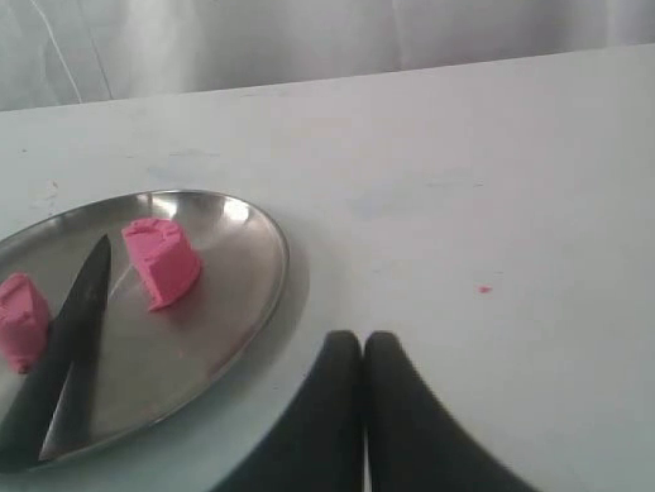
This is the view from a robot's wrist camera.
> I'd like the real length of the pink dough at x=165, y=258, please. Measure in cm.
6.0 cm
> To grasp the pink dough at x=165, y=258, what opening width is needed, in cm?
3.7 cm
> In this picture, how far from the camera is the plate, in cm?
36.1 cm
